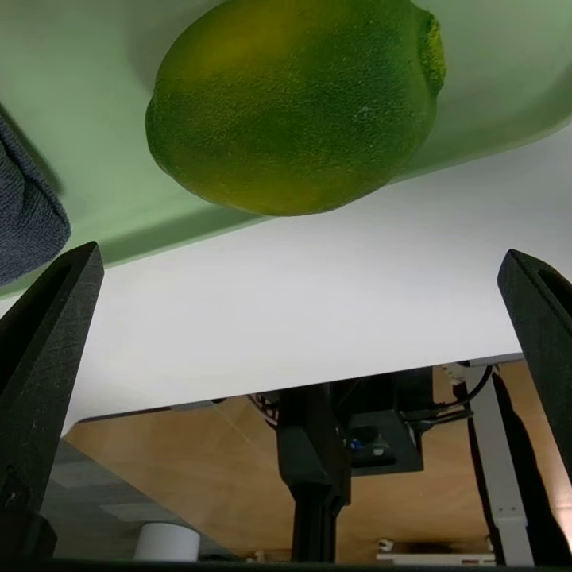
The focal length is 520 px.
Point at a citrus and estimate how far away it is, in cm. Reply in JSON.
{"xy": [291, 104], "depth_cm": 12.3}
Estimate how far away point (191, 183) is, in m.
0.148
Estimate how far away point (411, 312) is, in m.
0.260
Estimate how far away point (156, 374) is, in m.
0.334
